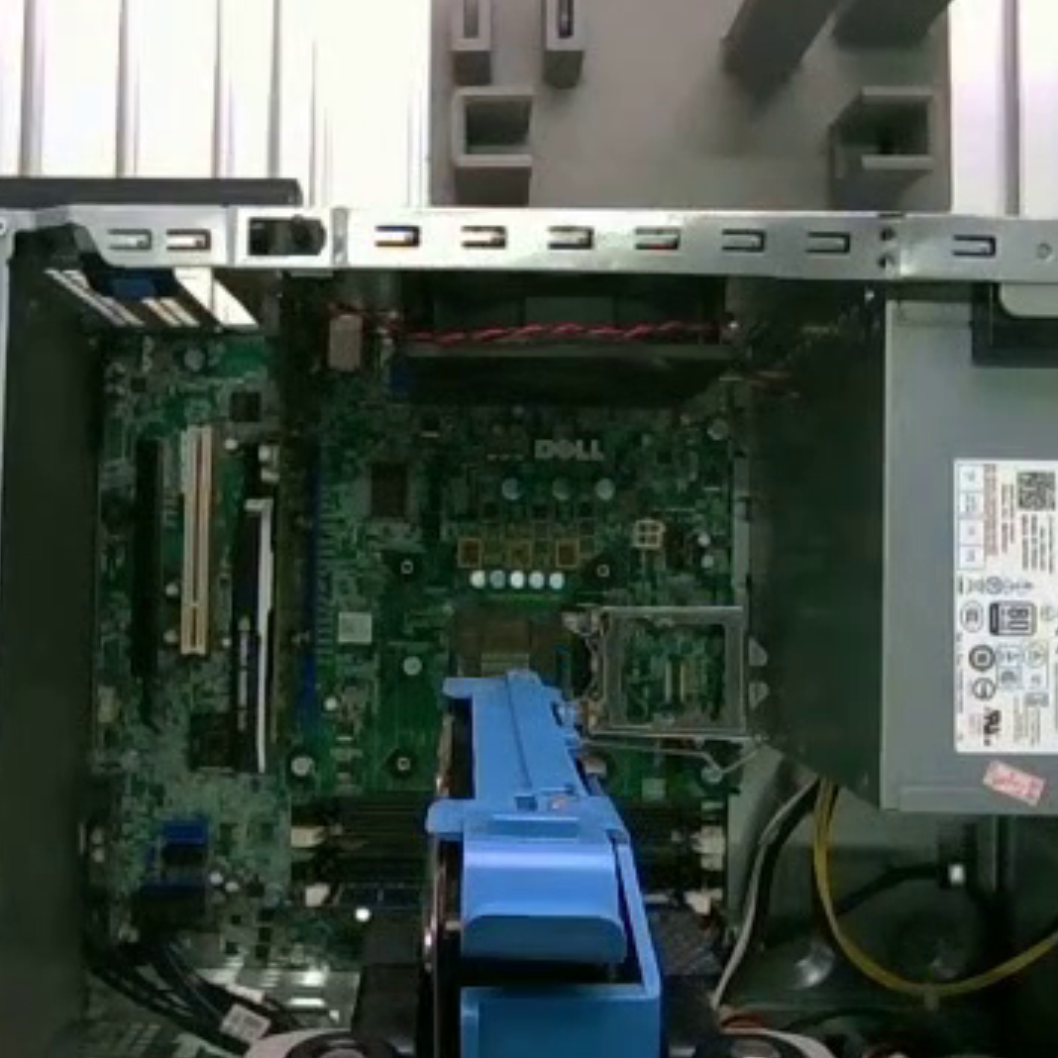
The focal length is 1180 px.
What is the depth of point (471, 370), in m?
0.341
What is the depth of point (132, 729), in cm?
45.1
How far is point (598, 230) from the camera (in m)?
0.300
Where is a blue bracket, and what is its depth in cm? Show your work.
Location: (560, 1047)
Edges: (466, 957), (652, 942)
Size in pixels = √((652 − 466)² + (957 − 942)²) = 187 px
Physical size ≈ 2.1 cm
Depth = focal length × physical size ÷ size in pixels = 1180 × 2.1 ÷ 187 = 13.3 cm
